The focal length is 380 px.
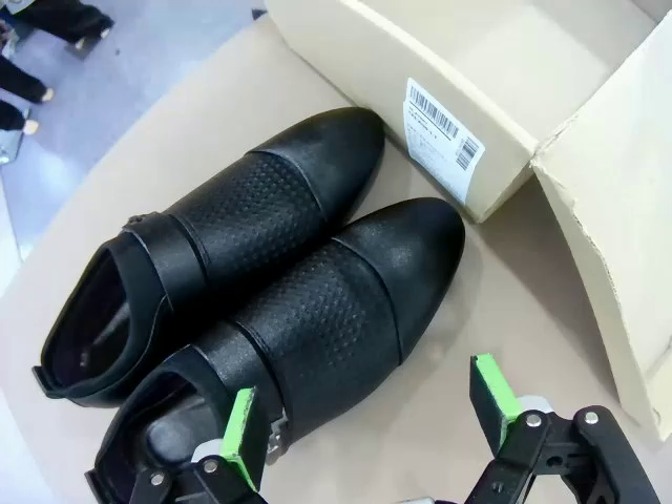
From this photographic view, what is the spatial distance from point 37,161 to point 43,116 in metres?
0.30

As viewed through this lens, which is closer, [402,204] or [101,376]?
[101,376]

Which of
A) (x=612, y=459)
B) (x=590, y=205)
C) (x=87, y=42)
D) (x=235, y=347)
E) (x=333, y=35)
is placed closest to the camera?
(x=612, y=459)

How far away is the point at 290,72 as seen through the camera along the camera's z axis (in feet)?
0.94

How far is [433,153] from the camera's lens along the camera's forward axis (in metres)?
0.21

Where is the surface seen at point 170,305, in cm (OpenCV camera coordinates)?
(-8.4, 2.3, 17.8)

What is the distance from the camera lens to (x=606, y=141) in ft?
0.43

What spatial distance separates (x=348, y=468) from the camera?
0.24 metres

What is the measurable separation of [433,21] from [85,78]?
2.06m

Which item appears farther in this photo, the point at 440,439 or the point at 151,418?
the point at 440,439

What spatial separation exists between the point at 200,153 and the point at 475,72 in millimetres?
227

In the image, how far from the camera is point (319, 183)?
0.22m

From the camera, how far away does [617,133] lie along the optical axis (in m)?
0.13

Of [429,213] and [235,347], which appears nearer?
[235,347]

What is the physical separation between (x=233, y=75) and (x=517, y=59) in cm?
23.7

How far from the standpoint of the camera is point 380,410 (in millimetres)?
240

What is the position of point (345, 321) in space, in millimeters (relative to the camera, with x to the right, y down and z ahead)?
(4, 33, 200)

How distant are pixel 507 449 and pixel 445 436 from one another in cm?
16.4

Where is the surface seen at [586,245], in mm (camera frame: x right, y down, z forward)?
(93, -5, 122)

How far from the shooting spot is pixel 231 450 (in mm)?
96

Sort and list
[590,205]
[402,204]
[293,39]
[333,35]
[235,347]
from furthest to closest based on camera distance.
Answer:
[293,39], [402,204], [333,35], [235,347], [590,205]

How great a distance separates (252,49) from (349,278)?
22.9cm

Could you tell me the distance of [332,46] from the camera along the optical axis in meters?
0.21
